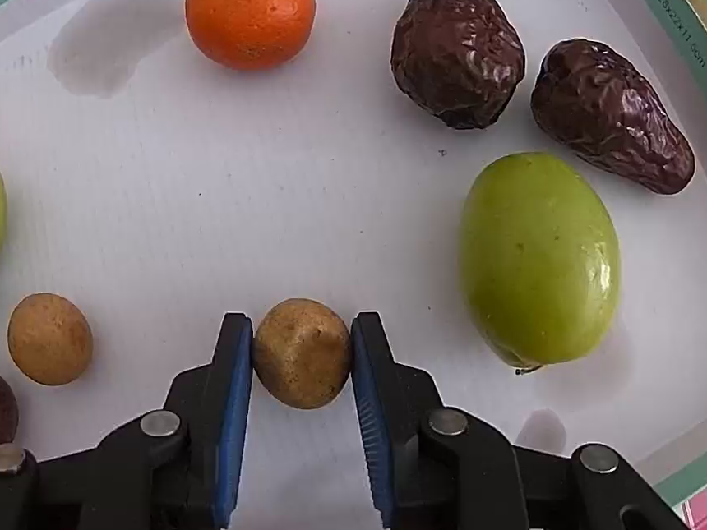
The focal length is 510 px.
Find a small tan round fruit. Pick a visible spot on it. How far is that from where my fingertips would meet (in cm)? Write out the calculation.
Where the fingertips would meet: pixel (299, 338), depth ≈ 12.9 cm
Small tan round fruit: pixel (302, 362), depth ≈ 10.8 cm
Forward = object depth − fingertip depth = 10.8 − 12.9 = -2.1 cm
Right of the fingertips ≈ 0.1 cm
Down from the fingertips ≈ 0.0 cm
Total distance = √(forward² + right² + down²) = √((-2.1)² + 0.1² + 0.0²) = 2.1 cm
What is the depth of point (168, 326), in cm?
13.8
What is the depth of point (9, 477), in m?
0.061
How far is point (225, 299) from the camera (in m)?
0.138
